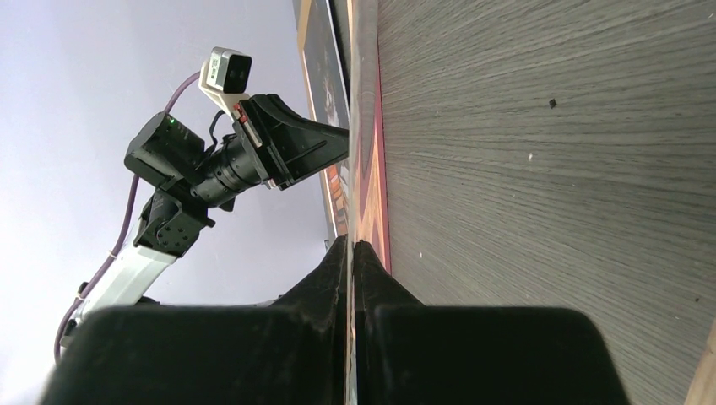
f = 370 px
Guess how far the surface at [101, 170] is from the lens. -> That's 0.813 meters.
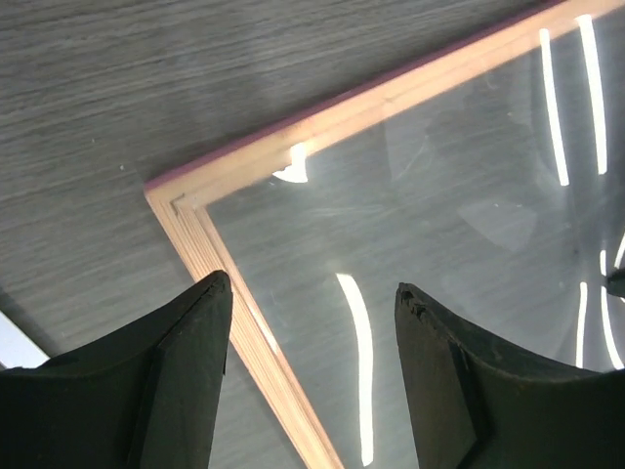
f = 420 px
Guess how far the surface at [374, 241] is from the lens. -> That's 0.246 meters.
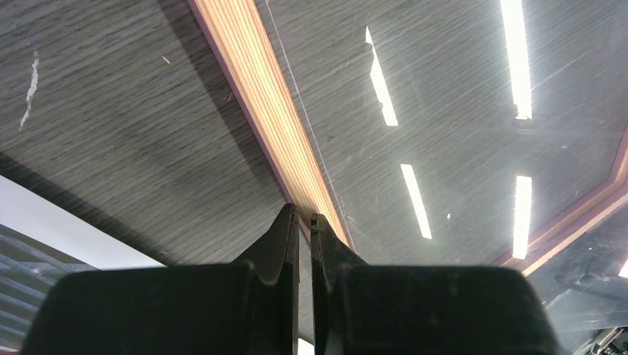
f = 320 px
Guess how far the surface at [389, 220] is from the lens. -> That's 0.209 meters.
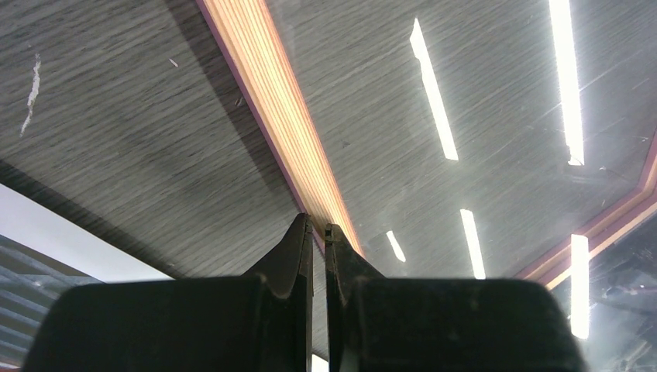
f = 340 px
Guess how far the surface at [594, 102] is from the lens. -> That's 0.237 meters.
